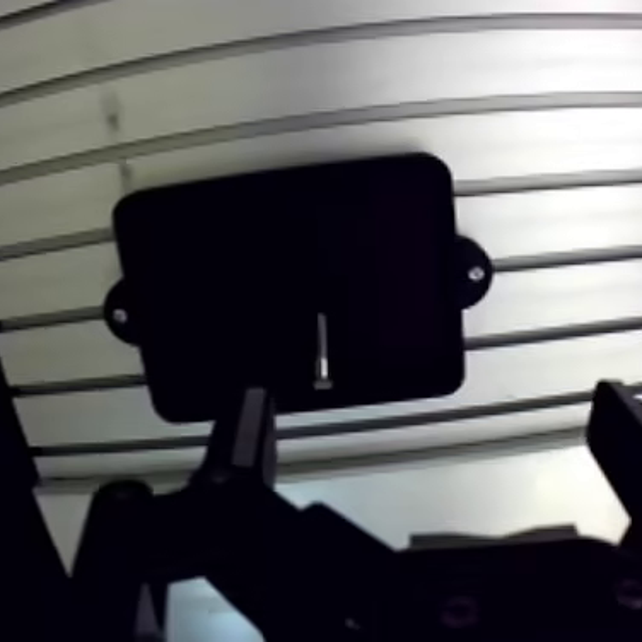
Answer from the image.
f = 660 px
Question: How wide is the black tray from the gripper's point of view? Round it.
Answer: It measures about 15 cm.

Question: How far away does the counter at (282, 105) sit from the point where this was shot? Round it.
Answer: Somewhere near 37 cm.

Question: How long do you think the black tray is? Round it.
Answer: About 24 cm.

